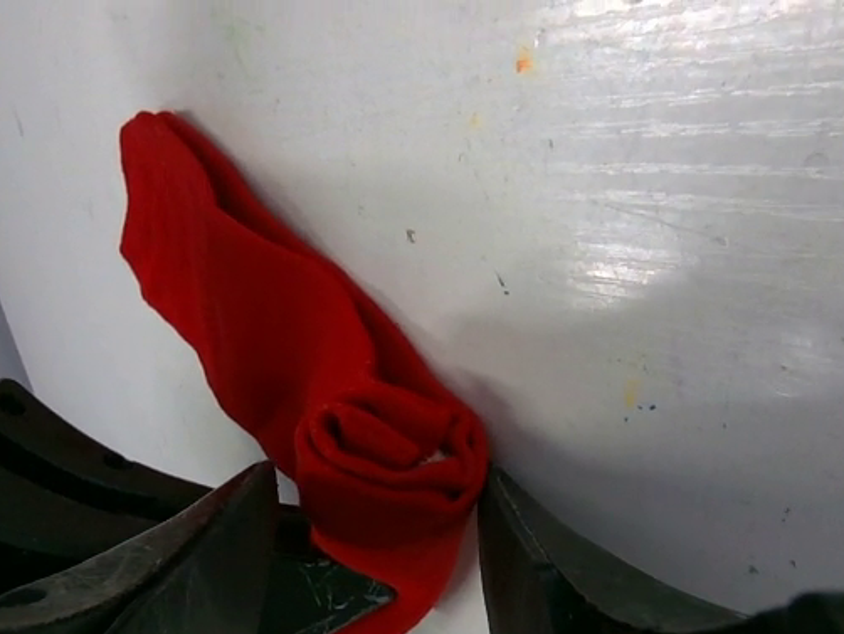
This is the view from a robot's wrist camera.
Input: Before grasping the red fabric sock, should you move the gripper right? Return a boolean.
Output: False
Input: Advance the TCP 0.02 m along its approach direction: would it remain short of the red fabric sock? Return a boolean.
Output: True
